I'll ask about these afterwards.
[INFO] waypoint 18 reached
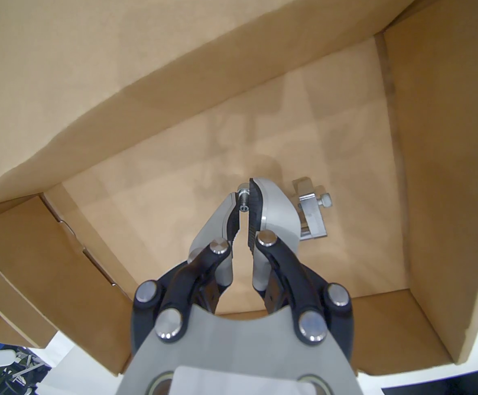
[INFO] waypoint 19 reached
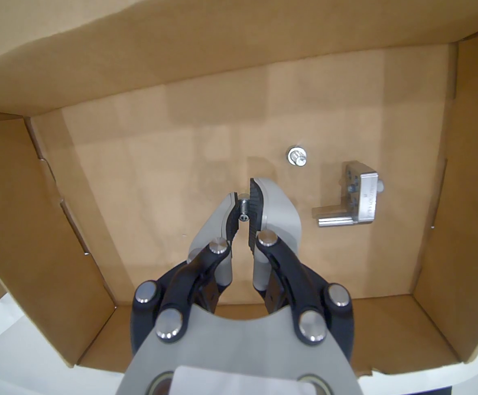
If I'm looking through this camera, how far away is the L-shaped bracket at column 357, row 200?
12.4 cm
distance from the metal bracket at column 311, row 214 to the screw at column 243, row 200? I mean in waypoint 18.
4.4 cm
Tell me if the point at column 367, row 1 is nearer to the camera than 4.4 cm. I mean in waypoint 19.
nope
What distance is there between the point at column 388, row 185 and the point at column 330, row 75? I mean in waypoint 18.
8.2 cm
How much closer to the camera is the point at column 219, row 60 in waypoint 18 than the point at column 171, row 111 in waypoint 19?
5.8 cm
